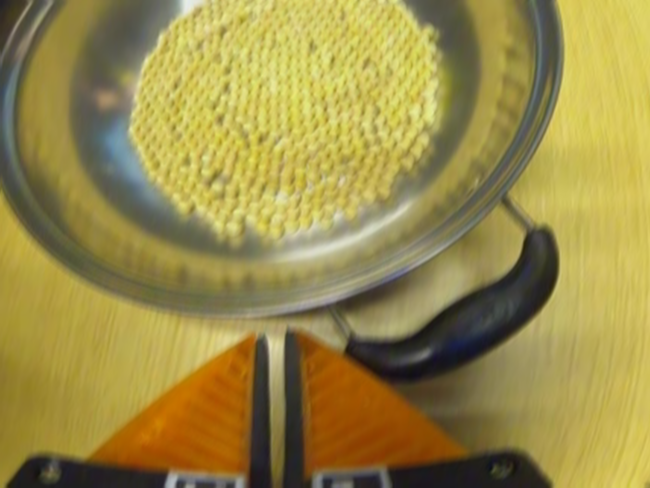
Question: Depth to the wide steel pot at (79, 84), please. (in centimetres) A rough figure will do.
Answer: The distance from the camera to the wide steel pot at (79, 84) comes out to 21cm.

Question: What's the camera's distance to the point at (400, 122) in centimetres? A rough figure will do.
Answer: The scene depth at the point at (400, 122) is 21cm.

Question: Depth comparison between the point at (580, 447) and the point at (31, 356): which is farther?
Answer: When the point at (580, 447) and the point at (31, 356) are compared by camera distance, the farther is the point at (31, 356).

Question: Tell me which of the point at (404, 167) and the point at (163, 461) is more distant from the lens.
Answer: Measured from the camera, the farther of the point at (404, 167) and the point at (163, 461) is the point at (404, 167).

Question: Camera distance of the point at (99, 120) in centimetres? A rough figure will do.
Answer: The distance from the camera to the point at (99, 120) is 22cm.

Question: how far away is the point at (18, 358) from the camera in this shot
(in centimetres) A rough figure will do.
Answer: The estimated depth of the point at (18, 358) from the camera is 22cm.

